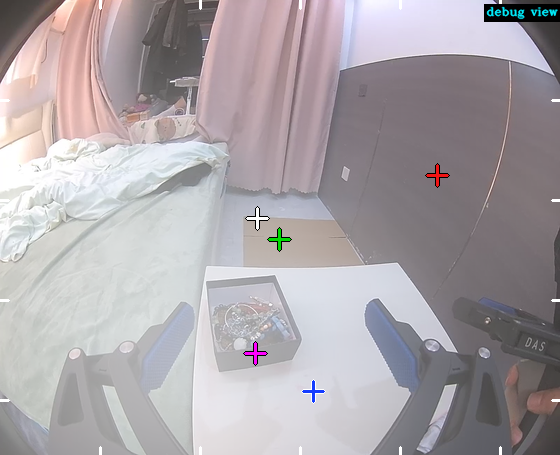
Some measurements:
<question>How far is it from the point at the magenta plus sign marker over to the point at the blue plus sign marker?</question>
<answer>3.8 inches</answer>
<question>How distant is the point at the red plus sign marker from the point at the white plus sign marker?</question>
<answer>45.1 inches</answer>
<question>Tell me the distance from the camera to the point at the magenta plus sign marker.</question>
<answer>8.8 inches</answer>
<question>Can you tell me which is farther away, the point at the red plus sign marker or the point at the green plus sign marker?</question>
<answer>The point at the green plus sign marker</answer>
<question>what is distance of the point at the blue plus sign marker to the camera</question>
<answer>9.0 inches</answer>
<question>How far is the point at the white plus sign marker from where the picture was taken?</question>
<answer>58.5 inches</answer>
